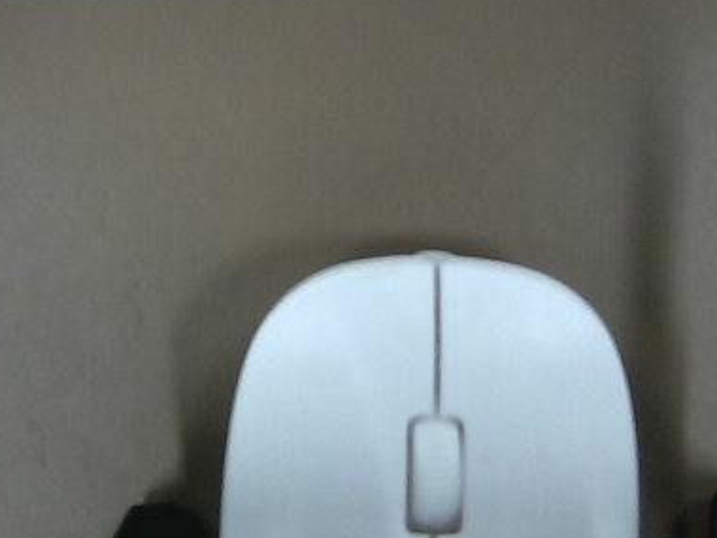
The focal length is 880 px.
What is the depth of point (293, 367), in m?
0.123
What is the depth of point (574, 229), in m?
0.137
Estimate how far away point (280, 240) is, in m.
0.136
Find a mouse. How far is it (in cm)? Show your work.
Position in the image: (431, 467)
Opposite edges: (227, 453), (634, 453)
Size in pixels = 634 − 227 = 407 px
True size ≈ 5.7 cm
Distance from the camera = focal length × true size ÷ size in pixels = 880 × 5.7 ÷ 407 = 12.3 cm
